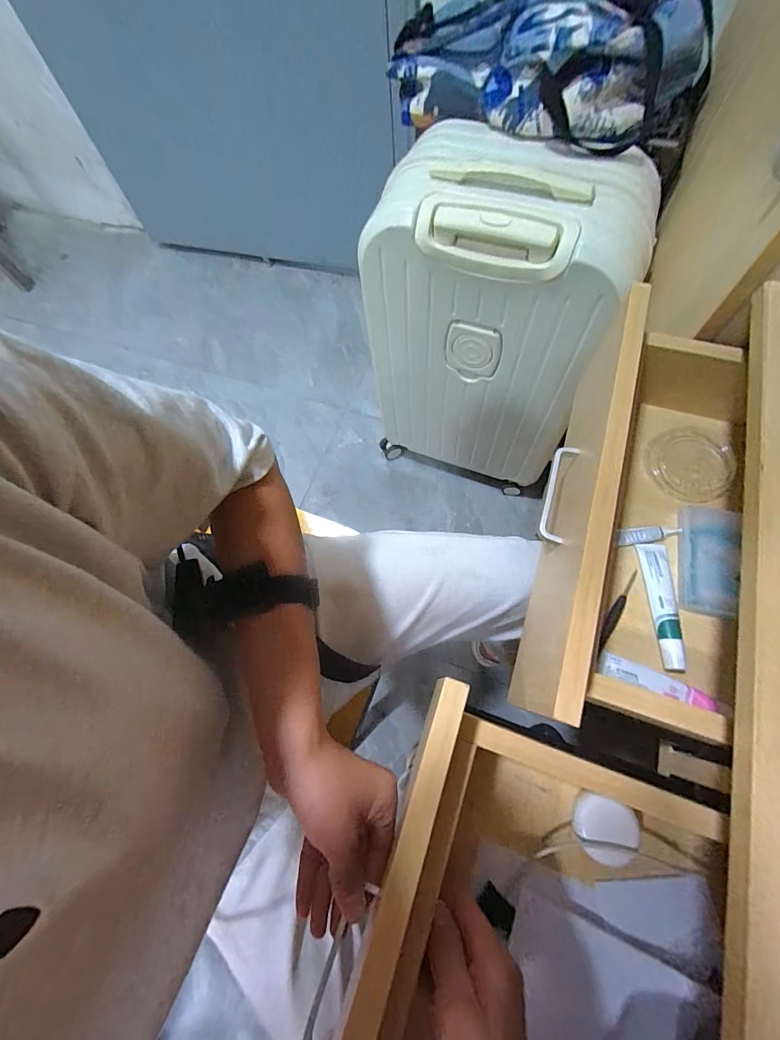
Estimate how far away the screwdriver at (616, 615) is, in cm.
38.7
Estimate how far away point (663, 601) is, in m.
0.365
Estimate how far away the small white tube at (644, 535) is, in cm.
40.7
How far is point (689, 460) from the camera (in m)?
0.428
